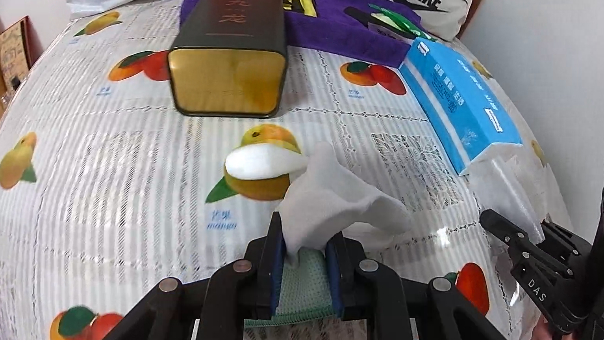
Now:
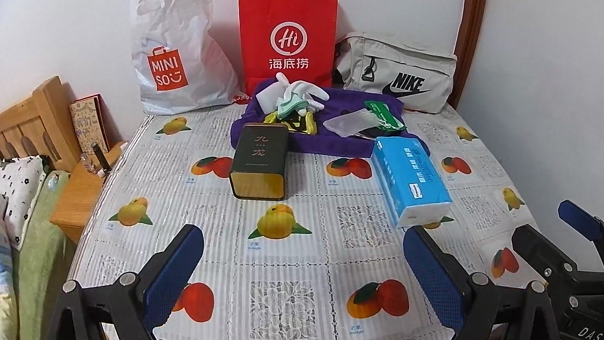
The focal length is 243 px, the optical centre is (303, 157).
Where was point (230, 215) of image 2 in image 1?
[167, 149]
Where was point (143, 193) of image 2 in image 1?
[35, 125]
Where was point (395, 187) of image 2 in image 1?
[465, 110]
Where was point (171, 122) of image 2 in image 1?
[98, 20]
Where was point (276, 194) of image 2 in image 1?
[260, 105]
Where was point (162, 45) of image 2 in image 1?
out of view
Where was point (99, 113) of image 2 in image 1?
[25, 40]
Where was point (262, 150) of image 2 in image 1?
[239, 16]
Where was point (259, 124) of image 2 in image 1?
out of view
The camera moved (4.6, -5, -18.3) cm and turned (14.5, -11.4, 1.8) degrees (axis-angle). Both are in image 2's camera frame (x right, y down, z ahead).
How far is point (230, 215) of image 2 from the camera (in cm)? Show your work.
Match in image 1: (167, 149)
Lens distortion: too large to triangulate
Estimated depth ≈ 34.7 cm
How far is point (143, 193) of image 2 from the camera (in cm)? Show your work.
Match in image 1: (35, 125)
Lens distortion: too large to triangulate
Estimated depth ≈ 35.7 cm
